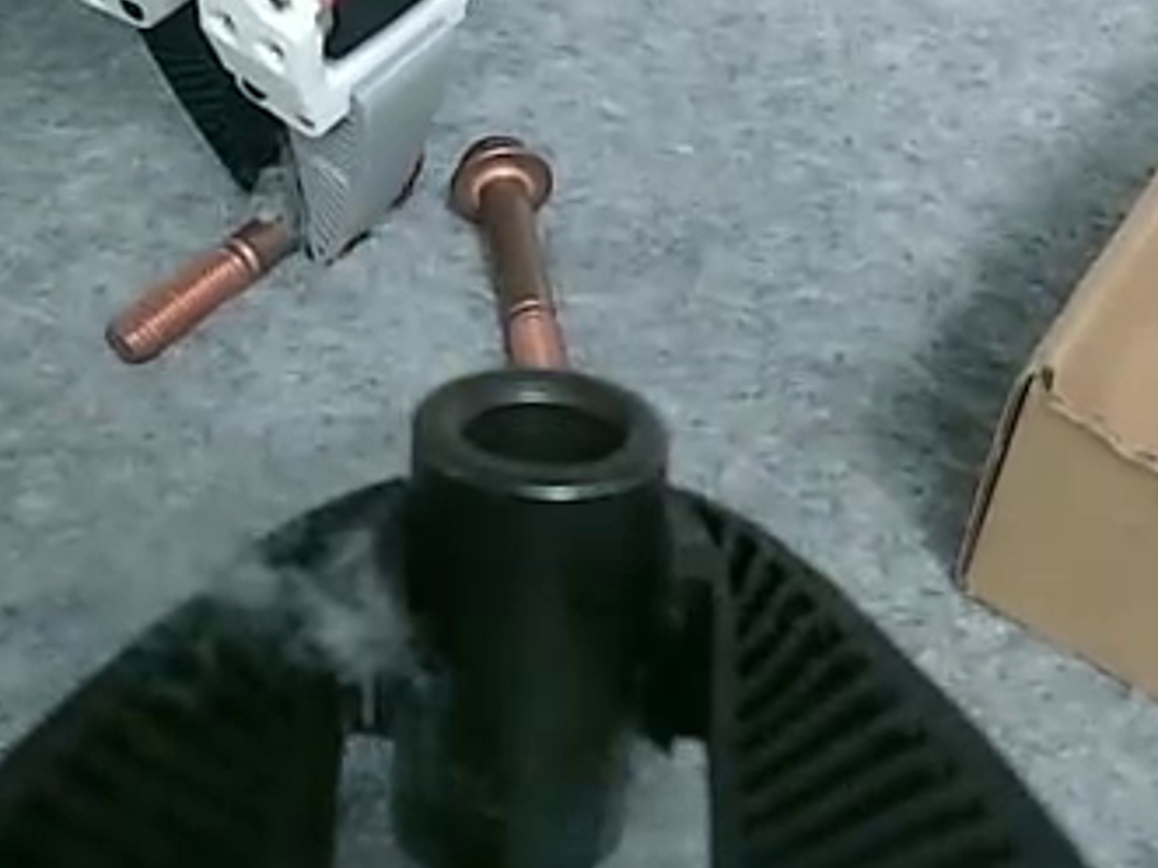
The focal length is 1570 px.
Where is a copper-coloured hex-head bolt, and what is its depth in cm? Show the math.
Position in the image: (173, 309)
Opposite edges: (117, 350), (288, 222)
Size in pixels = sqrt((288 - 117)^2 + (350 - 222)^2) = 214 px
Real size: about 4.2 cm
Distance = focal length * real size / size in pixels = 1570 * 4.2 / 214 = 30.8 cm
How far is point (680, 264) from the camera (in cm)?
32.2
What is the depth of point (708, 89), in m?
0.372
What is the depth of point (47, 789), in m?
0.087
